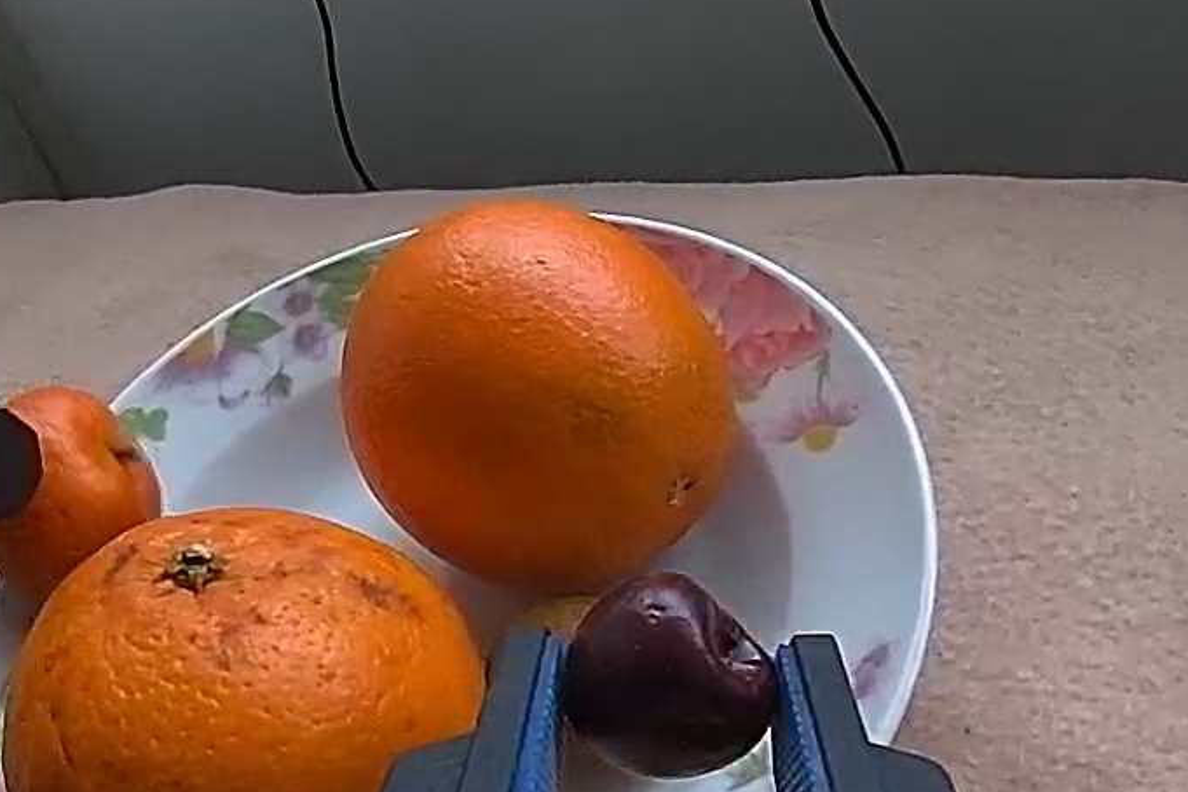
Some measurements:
Listing them right to left as the camera sees them, which should I name first, the dark plum or the oranges? the dark plum
To keep the part of the floral white plate at (878, 496) in view, which half of the photo should you cover, the left or right? left
If a hand at the photo's centre reaches for the oranges, does it go left or right? left
Turn the image a quarter turn anticlockwise: which of the oranges or the tangerine at (75, 487) is then nearer the left-hand edge? the tangerine
Turn this picture upside down. Is the tangerine at (75, 487) then on the right or left of the dark plum? right
Ranking the objects by how close they appear to the image's bottom edge, closest first, does the dark plum rank above the tangerine at (75, 487)? yes
